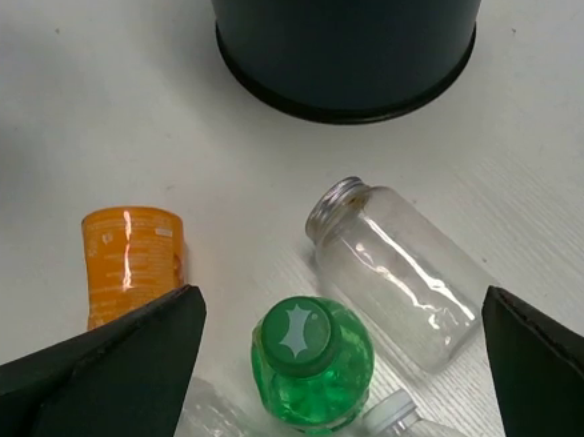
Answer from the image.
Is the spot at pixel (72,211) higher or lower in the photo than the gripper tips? Higher.
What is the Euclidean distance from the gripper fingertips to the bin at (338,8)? 244 mm.
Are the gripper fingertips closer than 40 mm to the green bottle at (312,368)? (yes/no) No.
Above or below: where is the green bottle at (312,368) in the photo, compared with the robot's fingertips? Below.
